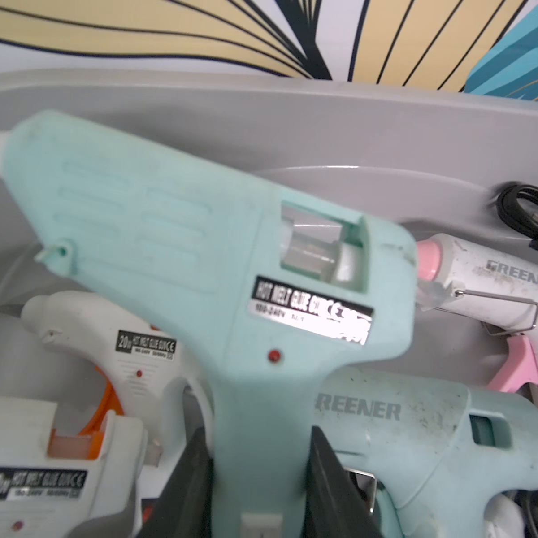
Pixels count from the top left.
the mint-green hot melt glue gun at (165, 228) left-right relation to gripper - Left
